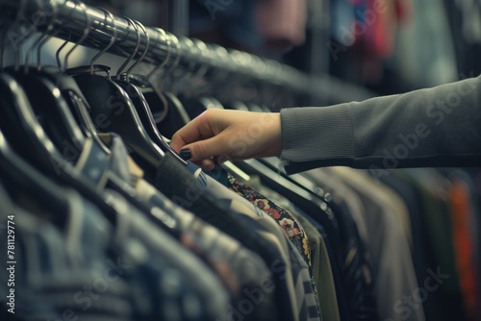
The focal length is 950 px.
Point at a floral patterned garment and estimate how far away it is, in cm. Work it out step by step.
Position in the image: (276, 215)
Edge pixels: (227, 174), (311, 263)
Span in the image = sqrt((311 - 227)^2 + (263 - 174)^2) = 122 px
Physical span ≈ 13.1 cm
Distance from the camera = focal length * physical span / span in the image = 950 * 13.1 / 122 = 102.0 cm
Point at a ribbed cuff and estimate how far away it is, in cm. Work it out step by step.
Position in the image: (316, 134)
Edge pixels: (282, 135), (351, 132)
Span in the image = sqrt((351 - 282)^2 + (135 - 132)^2) = 69 px
Physical span ≈ 8.1 cm
Distance from the camera = focal length * physical span / span in the image = 950 * 8.1 / 69 = 111.5 cm
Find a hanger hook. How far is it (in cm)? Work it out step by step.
Position in the image: (112, 38)
Edge pixels: (92, 74), (113, 14)
Span in the image = sqrt((113 - 92)^2 + (74 - 14)^2) = 64 px
Physical span ≈ 6.9 cm
Distance from the camera = focal length * physical span / span in the image = 950 * 6.9 / 64 = 102.4 cm
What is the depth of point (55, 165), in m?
0.85
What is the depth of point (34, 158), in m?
0.86
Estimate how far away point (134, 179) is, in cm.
89.2
